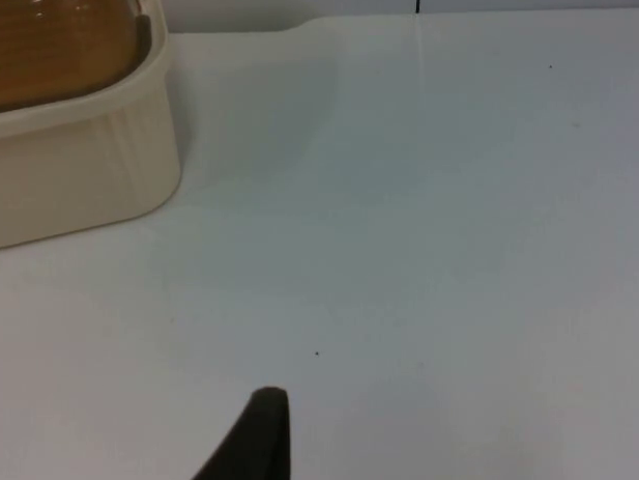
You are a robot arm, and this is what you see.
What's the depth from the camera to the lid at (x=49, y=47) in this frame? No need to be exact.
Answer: Around 42 cm
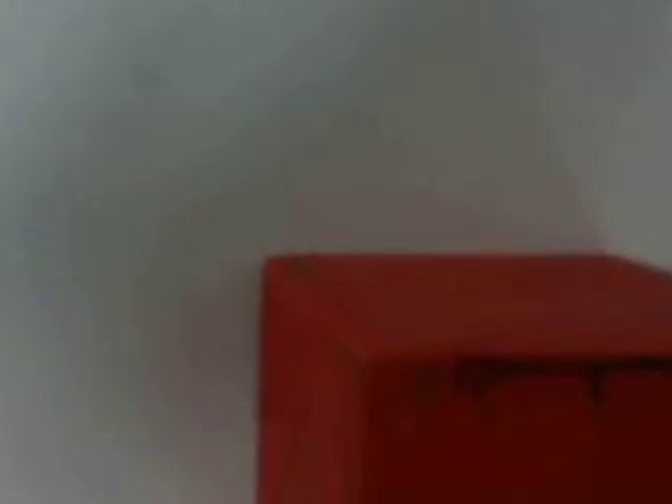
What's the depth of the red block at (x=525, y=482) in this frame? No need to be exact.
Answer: Around 11 cm
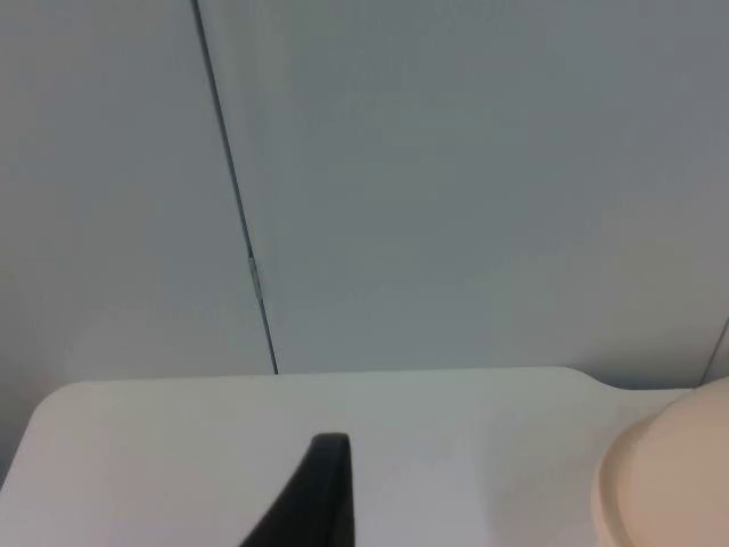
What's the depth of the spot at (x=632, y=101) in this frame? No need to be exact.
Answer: Around 46 cm
